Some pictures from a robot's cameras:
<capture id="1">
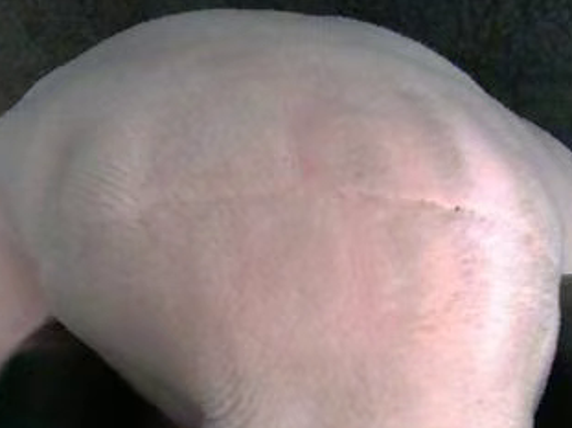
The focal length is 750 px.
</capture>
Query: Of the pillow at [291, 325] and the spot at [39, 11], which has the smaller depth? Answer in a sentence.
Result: Looking at the pillow at [291, 325] and the spot at [39, 11], the camera sits closer to the pillow at [291, 325].
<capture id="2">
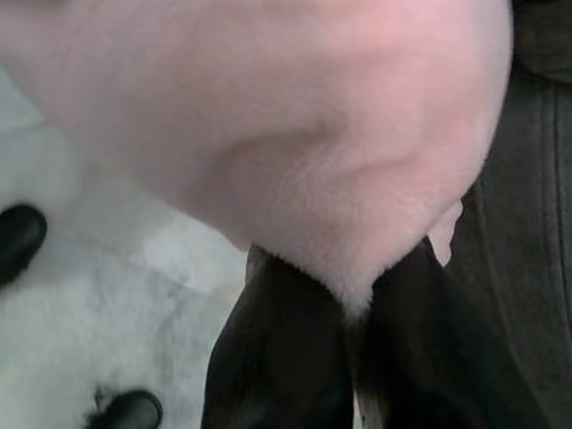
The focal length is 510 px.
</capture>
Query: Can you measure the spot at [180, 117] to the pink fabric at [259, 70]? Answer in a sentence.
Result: In the real scene, the spot at [180, 117] and the pink fabric at [259, 70] are separated by 12 mm, point to point.
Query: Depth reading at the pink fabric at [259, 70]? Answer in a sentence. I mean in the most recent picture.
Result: The depth of the pink fabric at [259, 70] is 61 mm.
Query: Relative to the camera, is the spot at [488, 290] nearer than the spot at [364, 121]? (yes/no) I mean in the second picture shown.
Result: no
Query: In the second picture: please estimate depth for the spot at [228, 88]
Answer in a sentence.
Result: The depth at the spot at [228, 88] is 62 mm.
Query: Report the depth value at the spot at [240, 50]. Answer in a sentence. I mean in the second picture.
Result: The range from the camera to the spot at [240, 50] is 60 mm.
